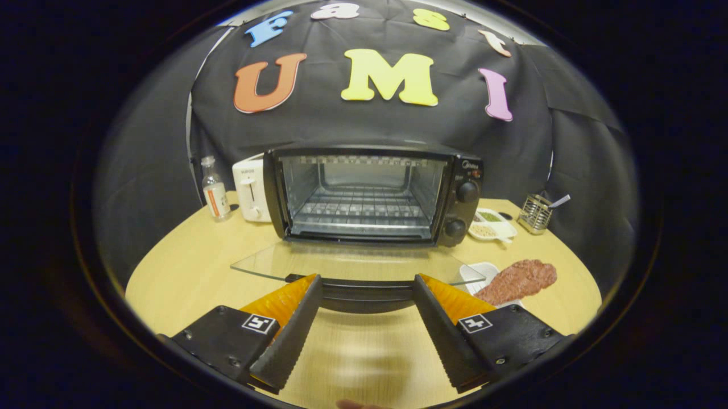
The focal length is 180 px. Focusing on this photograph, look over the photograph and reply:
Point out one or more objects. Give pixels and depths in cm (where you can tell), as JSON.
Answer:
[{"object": "small clear bottle", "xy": [214, 188]}, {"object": "white toaster", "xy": [250, 190], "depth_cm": 33.5}, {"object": "black toaster oven", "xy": [462, 193], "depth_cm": 25.2}, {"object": "white plate", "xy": [480, 271], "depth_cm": 22.4}, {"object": "wooden table", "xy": [187, 267]}, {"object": "wire rack", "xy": [364, 210]}]

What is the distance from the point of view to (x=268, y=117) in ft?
1.659

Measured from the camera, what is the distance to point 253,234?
0.345 metres

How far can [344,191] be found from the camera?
0.463m

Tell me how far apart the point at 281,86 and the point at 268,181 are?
52.8 cm

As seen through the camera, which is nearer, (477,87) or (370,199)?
(370,199)

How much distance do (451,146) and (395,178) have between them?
0.312 meters

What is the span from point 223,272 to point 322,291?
9.63 inches

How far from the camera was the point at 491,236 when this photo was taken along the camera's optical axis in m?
0.348

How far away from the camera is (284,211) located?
28.6 cm

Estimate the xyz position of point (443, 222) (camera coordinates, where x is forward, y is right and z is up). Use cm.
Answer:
(28.6, 12.3, -3.0)

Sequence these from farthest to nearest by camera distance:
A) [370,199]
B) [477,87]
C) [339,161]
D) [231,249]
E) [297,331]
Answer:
1. [477,87]
2. [370,199]
3. [231,249]
4. [339,161]
5. [297,331]

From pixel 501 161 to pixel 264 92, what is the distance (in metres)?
1.018

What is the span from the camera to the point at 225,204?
377 mm

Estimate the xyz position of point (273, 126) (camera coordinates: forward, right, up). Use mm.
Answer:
(525, -340, 332)

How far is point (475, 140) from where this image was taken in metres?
0.585

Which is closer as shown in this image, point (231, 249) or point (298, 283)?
point (298, 283)

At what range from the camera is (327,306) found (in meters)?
0.141
